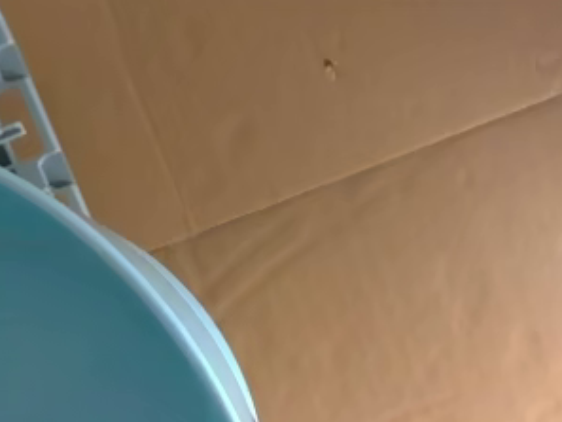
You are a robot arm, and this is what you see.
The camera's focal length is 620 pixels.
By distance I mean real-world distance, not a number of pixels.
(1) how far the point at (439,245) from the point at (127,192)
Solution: That's roughly 34.7 centimeters.
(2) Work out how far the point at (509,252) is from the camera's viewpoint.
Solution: 69.7 centimeters from the camera.
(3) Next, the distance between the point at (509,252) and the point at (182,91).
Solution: Roughly 40.2 centimeters.
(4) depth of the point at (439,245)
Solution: The depth is 69.0 centimeters.
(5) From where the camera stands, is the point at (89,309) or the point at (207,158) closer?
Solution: The point at (89,309).
